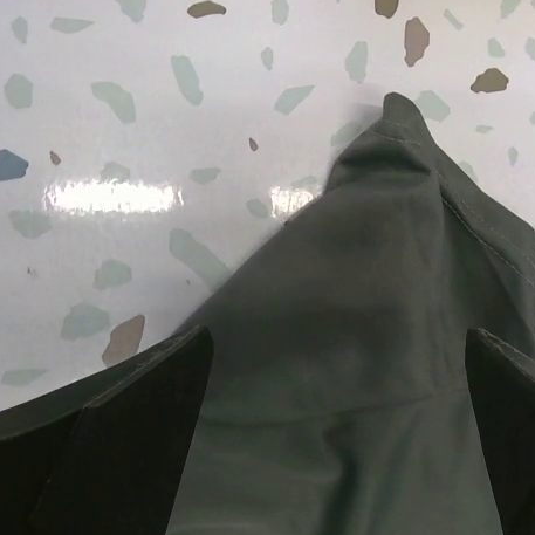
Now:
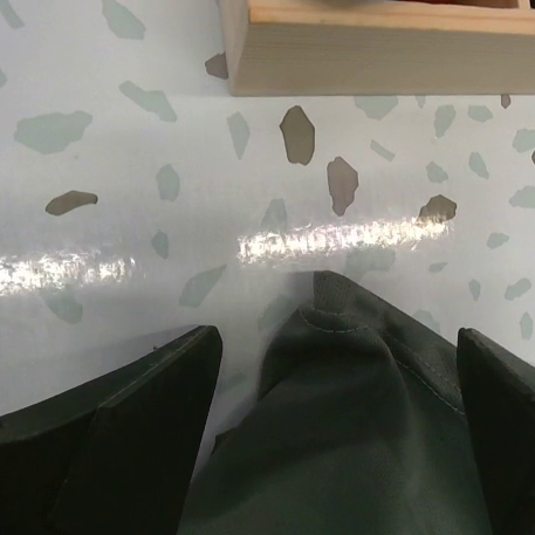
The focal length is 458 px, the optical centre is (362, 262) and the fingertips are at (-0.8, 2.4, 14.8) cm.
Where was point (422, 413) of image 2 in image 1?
[452, 244]
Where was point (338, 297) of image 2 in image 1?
[402, 113]
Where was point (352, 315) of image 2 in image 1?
[410, 133]
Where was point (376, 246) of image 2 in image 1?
[435, 98]
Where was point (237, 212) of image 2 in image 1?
[329, 45]
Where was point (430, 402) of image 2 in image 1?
[460, 233]
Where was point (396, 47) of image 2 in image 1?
out of view
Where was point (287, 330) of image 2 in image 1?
[355, 144]
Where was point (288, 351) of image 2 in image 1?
[353, 160]
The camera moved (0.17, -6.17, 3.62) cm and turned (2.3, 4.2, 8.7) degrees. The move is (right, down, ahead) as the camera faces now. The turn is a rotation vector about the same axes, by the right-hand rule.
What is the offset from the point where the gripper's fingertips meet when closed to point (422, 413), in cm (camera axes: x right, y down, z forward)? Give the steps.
Match in image 1: (452, 244)
Lens distortion: small
Without the rotation = (452, 244) rotated by (-2.3, -4.2, -8.7) degrees = (415, 252)
Parallax in y = 252 - 413 = -161 px
Pixels from centre = 252 - 262 = -10 px
Depth = (focal length * move down - pixels from centre * move ahead) / parallax = (458 * (-6.17) - (-10) * 3.62) / (-161) = (-2825.86 - (-36.2)) / (-161) = -2789.66 / (-161) = 17.3 cm
Right of the camera = (x - centre x) * depth / focal length = (422 - 362) * 17.3 / 458 = 2.3 cm
Down from the camera = (y - centre y) * depth / focal length = (413 - 262) * 17.3 / 458 = 5.7 cm
From the fingertips = (right, down, depth) - fingertips = (2.3, 5.7, 17.3) - (-0.8, 2.4, 14.8) = (3.1, 3.3, 2.5) cm
Between the fingers? no
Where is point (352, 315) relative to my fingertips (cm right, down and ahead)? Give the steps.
Match in image 1: (410, 133)
Lens distortion: small
Without the rotation = (410, 133) rotated by (-2.3, -4.2, -8.7) degrees = (358, 150)
Parallax in y = 150 - 315 = -165 px
Pixels from centre = 150 - 262 = -112 px
Depth = (focal length * move down - pixels from centre * move ahead) / parallax = (458 * (-6.17) - (-112) * 3.62) / (-165) = (-2825.86 - (-405.44)) / (-165) = -2420.42 / (-165) = 14.7 cm
Right of the camera = (x - centre x) * depth / focal length = (352 - 362) * 14.7 / 458 = -0.3 cm
Down from the camera = (y - centre y) * depth / focal length = (315 - 262) * 14.7 / 458 = 1.7 cm
From the fingertips = (right, down, depth) - fingertips = (-0.3, 1.7, 14.7) - (-0.8, 2.4, 14.8) = (0.5, -0.7, -0.1) cm
Between the fingers? yes
